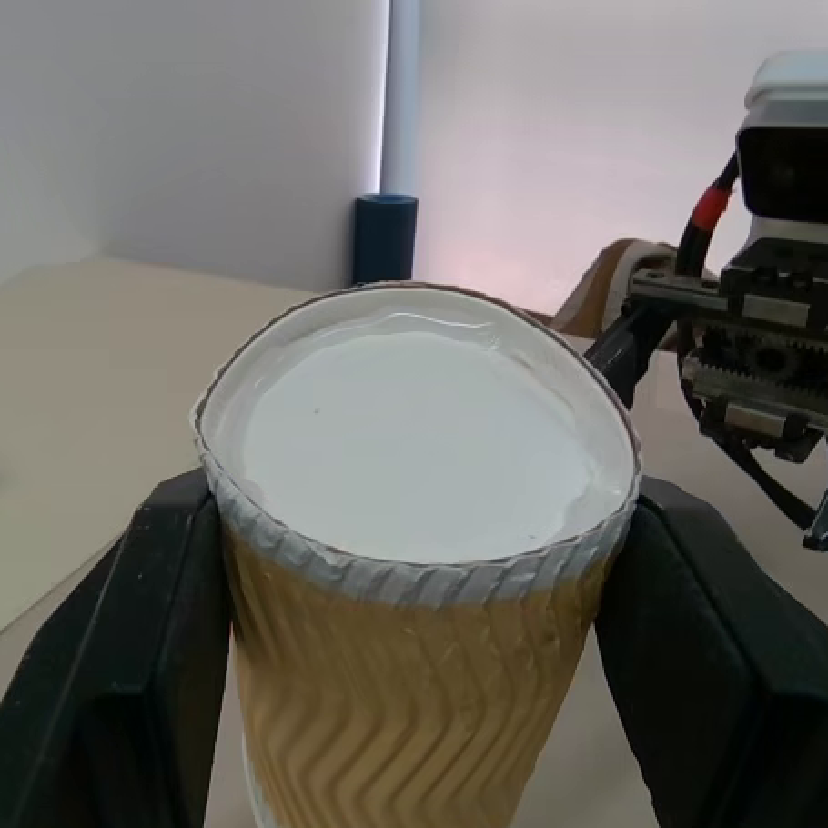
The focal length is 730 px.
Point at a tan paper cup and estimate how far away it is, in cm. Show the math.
Position in the image: (421, 463)
Endpoints: (236, 599), (620, 540)
Apparent size = √((620 − 236)² + (599 − 540)²) = 389 px
True size ≈ 4.4 cm
Depth = focal length × true size ÷ apparent size = 730 × 4.4 ÷ 389 = 8.3 cm
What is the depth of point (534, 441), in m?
0.090
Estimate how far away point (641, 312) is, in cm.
24.0
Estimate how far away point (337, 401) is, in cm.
9.6
